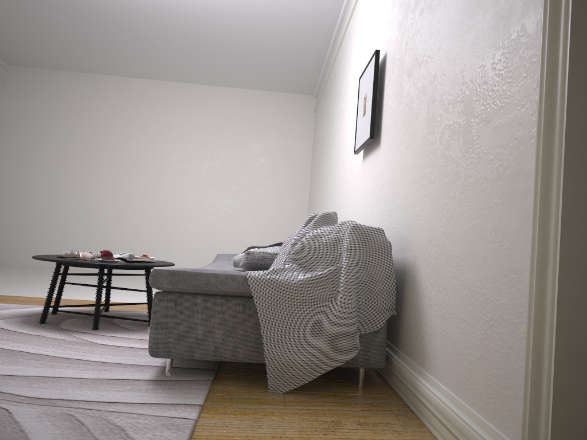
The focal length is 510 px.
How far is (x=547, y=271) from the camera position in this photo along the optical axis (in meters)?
1.19

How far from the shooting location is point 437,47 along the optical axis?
219cm

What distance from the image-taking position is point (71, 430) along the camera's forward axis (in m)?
1.60

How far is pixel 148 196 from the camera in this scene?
8342 mm

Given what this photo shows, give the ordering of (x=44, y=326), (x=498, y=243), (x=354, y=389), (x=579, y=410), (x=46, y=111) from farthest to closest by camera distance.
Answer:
1. (x=46, y=111)
2. (x=44, y=326)
3. (x=354, y=389)
4. (x=498, y=243)
5. (x=579, y=410)

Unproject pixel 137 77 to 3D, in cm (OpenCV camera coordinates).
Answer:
(-291, -236, 838)

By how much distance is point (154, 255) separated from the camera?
8309 mm

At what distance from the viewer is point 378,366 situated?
233 centimetres

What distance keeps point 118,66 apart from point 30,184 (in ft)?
7.87

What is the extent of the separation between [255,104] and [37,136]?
11.7 ft

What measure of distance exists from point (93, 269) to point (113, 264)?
5.52 meters

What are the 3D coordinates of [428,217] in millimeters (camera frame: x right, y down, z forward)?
(480, -13, 2126)

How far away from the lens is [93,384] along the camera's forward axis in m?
2.09

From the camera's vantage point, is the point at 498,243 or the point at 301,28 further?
the point at 301,28

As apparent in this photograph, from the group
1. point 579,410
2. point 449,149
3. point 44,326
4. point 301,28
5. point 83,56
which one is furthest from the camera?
point 83,56

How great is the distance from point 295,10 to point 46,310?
3970 millimetres

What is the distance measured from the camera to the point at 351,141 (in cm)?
441

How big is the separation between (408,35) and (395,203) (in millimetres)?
895

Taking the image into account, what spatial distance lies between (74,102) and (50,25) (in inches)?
78.5

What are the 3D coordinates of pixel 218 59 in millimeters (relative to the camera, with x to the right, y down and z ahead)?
(-1359, -2303, 7249)

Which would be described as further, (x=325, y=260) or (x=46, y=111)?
(x=46, y=111)

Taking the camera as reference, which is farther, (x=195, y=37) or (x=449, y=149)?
(x=195, y=37)

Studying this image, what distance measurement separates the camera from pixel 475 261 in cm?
162
